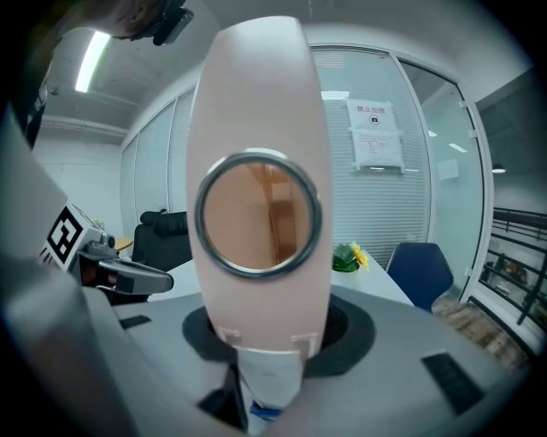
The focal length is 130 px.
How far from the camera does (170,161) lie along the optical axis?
99.6 centimetres

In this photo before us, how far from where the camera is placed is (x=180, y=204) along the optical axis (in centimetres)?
101.2

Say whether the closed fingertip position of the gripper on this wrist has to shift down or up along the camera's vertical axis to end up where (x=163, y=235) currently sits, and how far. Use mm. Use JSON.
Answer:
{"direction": "down", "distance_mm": 75}

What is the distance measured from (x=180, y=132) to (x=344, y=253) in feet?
5.20

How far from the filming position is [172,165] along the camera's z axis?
993 millimetres

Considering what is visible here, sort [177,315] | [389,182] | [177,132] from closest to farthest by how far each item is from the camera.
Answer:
1. [177,315]
2. [389,182]
3. [177,132]

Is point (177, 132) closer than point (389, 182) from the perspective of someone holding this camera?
No

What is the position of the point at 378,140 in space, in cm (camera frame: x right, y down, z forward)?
(58.7, -45.7, 57.8)

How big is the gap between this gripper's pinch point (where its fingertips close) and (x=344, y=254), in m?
0.34

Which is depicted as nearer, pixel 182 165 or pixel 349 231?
pixel 349 231

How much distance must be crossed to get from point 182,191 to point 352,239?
1393 millimetres

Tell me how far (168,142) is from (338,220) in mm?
1689

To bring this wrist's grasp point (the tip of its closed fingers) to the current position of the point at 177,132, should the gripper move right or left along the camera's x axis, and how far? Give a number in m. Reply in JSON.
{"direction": "left", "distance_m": 0.995}

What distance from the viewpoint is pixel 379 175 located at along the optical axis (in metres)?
0.63

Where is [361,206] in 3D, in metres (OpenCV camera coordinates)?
(0.492, -0.068, 0.681)

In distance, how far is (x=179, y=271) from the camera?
0.52 meters

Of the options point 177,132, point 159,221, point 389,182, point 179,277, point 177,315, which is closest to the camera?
point 177,315

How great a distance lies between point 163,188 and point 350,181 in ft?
5.40

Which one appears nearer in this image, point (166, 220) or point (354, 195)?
point (354, 195)

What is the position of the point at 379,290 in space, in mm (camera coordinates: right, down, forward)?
(341, 246, 332)

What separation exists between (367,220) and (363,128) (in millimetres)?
557

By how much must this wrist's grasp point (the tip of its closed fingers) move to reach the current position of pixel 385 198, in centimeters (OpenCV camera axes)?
(64.2, -16.8, 52.9)

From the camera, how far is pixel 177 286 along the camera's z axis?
407 mm

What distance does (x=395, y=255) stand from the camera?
1.724 ft

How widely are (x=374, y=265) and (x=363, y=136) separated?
0.71 meters

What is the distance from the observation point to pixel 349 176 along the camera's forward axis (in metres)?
0.68

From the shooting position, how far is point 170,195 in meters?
1.04
